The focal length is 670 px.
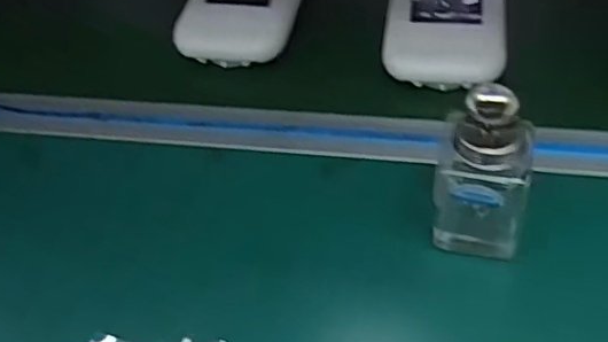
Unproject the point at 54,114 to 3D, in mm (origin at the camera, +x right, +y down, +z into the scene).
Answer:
(-206, -47, 573)

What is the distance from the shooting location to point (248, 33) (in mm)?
579

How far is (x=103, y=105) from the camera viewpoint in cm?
57.5

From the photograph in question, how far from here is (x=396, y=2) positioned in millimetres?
572

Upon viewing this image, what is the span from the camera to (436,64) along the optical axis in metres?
0.53

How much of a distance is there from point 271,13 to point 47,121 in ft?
0.68

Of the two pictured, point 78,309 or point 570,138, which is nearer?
point 570,138

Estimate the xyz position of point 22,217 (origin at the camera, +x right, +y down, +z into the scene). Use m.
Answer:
(-0.234, 0.038, 0.580)

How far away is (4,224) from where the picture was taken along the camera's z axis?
57.1cm

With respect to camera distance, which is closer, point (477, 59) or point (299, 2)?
point (477, 59)

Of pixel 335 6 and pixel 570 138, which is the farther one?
pixel 335 6

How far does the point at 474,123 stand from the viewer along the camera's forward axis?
0.37 metres

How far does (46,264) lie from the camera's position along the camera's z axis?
23.21 inches

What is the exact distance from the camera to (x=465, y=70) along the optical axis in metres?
0.52

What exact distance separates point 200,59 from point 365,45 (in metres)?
0.14

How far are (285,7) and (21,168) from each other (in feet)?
0.85

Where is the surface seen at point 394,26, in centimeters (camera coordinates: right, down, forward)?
(7.5, -11.9, 55.3)

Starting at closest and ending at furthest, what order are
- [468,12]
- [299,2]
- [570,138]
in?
[570,138] → [468,12] → [299,2]

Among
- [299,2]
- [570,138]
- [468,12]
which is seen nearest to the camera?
[570,138]

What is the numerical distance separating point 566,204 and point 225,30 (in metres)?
0.32

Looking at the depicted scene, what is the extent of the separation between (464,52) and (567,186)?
0.14m

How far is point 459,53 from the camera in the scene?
0.53 m

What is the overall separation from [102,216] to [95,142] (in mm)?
67
